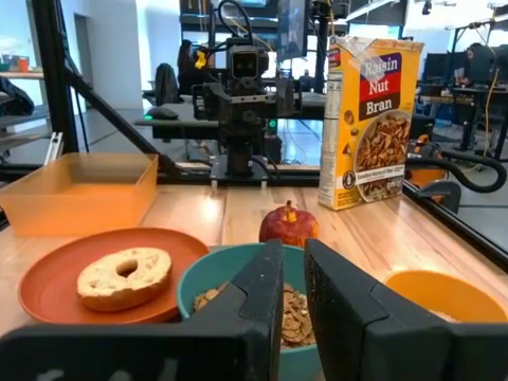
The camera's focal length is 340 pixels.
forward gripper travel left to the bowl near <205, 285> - 0.18 meters
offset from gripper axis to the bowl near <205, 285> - 0.07 meters left and 0.14 meters down
